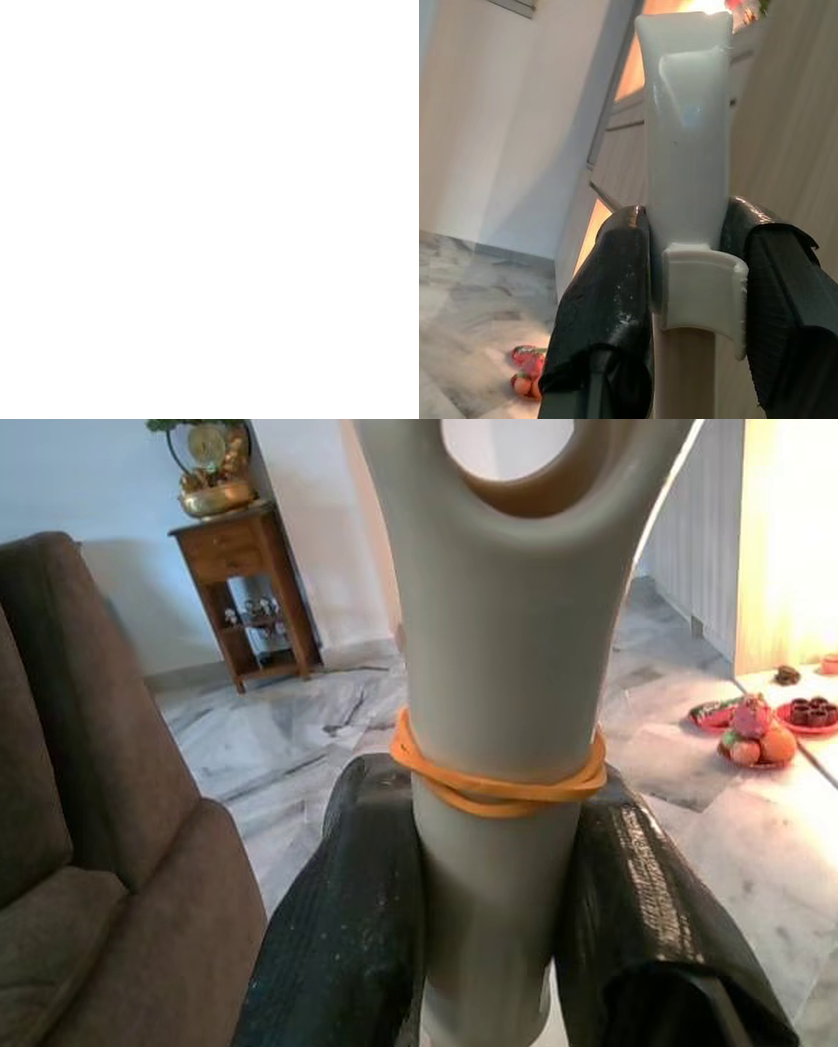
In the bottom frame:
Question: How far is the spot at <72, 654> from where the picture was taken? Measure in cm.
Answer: 77.7 centimetres

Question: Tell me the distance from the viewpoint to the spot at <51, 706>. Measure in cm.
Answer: 75.9 centimetres

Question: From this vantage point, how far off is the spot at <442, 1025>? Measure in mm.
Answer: 91 millimetres

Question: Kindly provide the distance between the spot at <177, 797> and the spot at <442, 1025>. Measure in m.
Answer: 0.829 metres

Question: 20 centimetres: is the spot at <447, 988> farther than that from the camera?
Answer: No

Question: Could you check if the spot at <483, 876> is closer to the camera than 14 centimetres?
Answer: Yes

